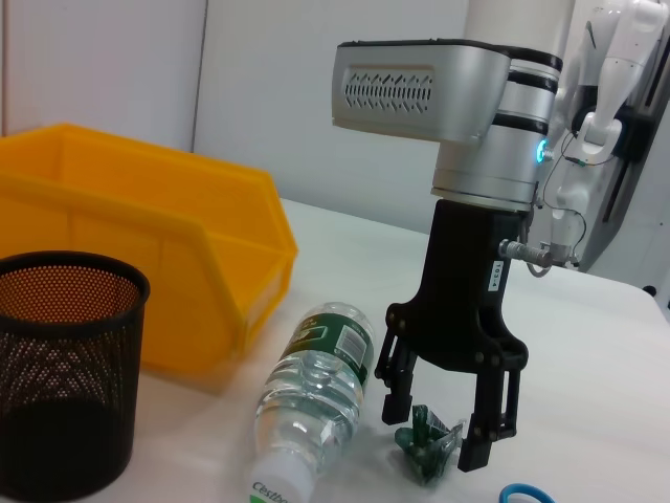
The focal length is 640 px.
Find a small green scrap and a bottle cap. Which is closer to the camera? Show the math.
Small green scrap: at (429, 442), depth: about 39.4 cm
Bottle cap: at (283, 479), depth: about 30.8 cm
Depths: 30.8 < 39.4
Answer: bottle cap
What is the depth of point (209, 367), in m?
0.428
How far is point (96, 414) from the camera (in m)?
0.319
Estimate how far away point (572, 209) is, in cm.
181.1
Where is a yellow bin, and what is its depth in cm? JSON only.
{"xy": [210, 301], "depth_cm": 40.6}
